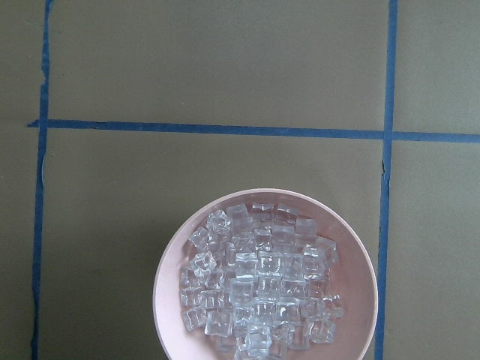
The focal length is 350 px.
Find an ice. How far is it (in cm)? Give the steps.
Position in the image: (193, 318)
Endpoints: (184, 321), (205, 314)
Size in the image = √((205 - 184)² + (321 - 314)²) = 22 px
Physical size ≈ 2.3 cm
Depth = focal length × physical size / size in the image = 350 × 2.3 / 22 = 36.6 cm
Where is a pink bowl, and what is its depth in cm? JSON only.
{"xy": [354, 281], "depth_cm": 33.9}
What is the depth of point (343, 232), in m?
0.319
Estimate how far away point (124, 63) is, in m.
0.406
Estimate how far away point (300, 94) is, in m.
0.406
